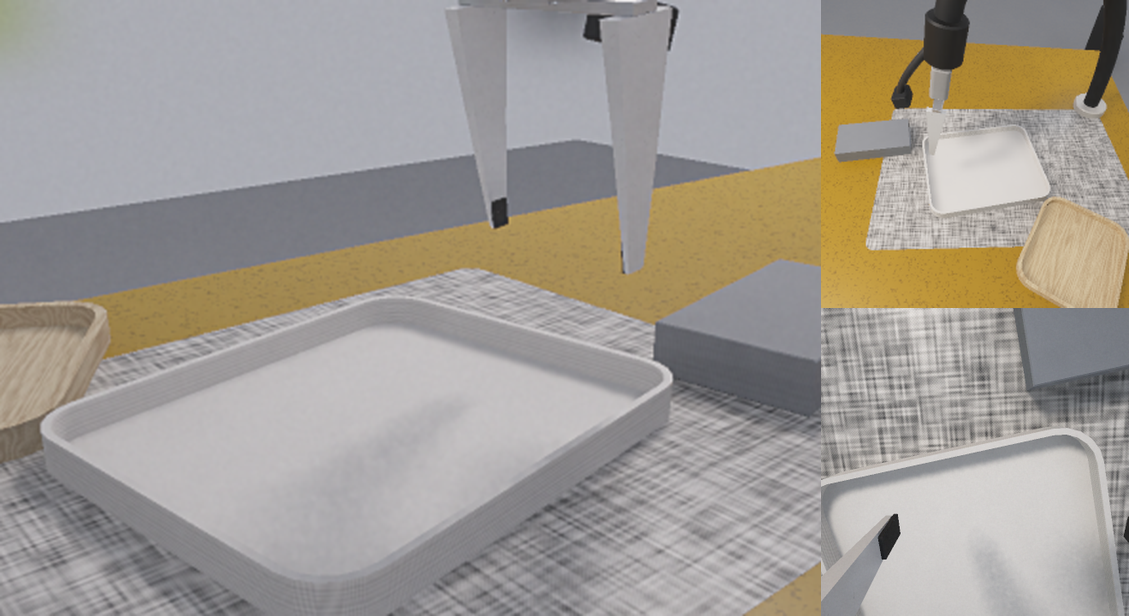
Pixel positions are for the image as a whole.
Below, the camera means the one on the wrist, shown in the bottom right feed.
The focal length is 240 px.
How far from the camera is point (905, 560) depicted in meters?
0.20

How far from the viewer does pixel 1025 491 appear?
0.18 m

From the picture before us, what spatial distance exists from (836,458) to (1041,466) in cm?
15.8

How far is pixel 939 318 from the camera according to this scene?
167 mm

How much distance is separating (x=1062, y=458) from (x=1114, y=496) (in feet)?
0.17

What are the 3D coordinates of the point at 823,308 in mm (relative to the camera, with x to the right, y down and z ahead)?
(-105, -106, 172)

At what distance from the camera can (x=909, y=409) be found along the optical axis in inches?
7.15

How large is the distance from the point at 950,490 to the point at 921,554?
0.06 meters

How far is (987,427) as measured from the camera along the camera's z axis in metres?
0.18

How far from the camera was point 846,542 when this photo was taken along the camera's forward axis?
0.20m

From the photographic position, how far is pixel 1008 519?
190mm

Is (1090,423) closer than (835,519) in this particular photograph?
Yes

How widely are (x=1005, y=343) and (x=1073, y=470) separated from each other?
0.335 ft

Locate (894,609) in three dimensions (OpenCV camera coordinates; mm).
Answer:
(-70, 129, 215)

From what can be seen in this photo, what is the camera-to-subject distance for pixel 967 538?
19.6cm

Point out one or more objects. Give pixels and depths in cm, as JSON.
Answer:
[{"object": "tray", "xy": [979, 528], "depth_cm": 19.3}]
